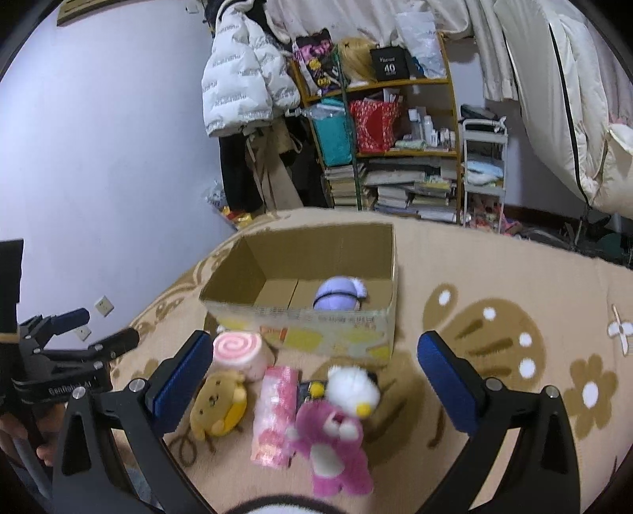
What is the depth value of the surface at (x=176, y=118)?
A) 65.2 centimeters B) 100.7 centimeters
B
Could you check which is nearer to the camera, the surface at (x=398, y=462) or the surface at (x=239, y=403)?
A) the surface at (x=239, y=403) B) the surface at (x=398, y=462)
B
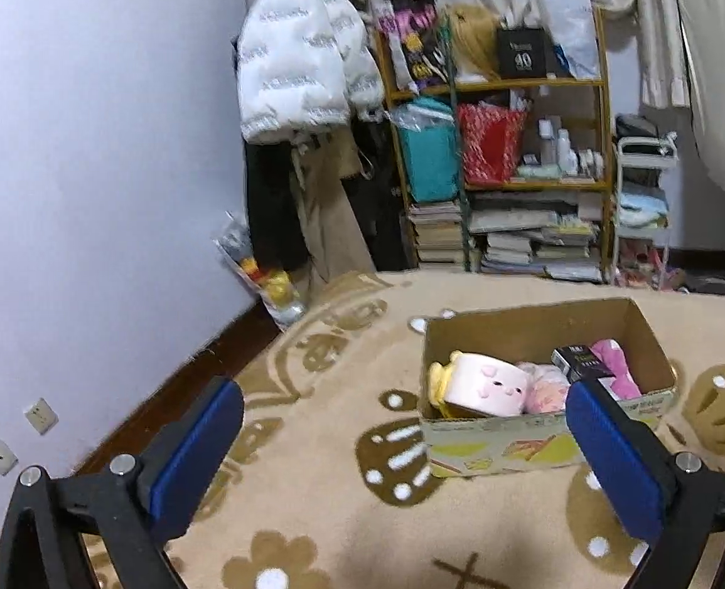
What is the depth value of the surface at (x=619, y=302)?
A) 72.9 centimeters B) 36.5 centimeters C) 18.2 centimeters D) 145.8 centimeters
B
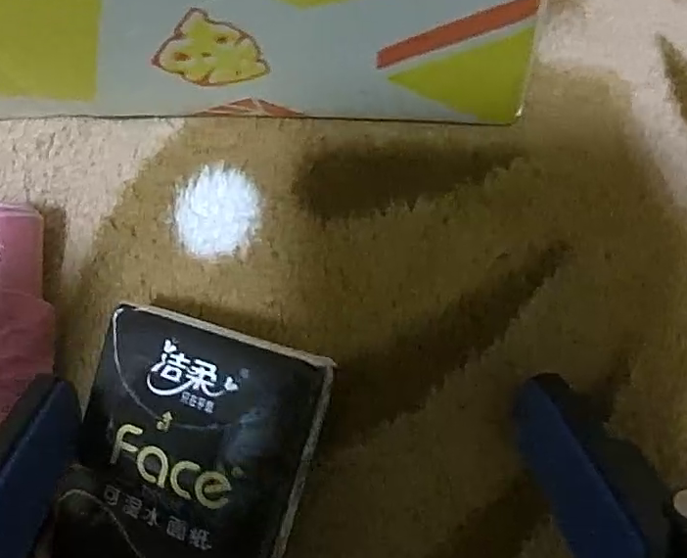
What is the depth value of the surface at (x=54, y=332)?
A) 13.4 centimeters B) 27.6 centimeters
A
